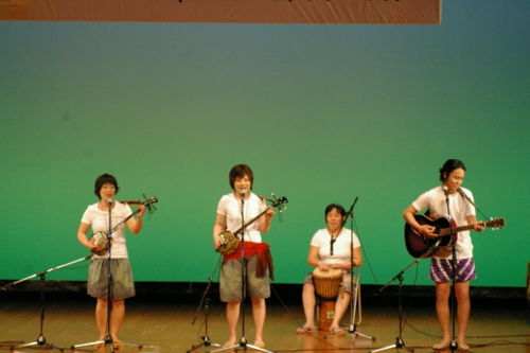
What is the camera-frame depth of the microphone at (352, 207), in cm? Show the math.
Edges: (358, 196), (346, 216)
Physical span across the line of sight ≈ 21.1 cm
Span in the image = sqrt((358 - 346)^2 + (216 - 196)^2) = 23 px
Focal length ≈ 2210 px
Depth = focal length * physical span / span in the image = 2210 * 21.1 / 23 = 2027.4 cm
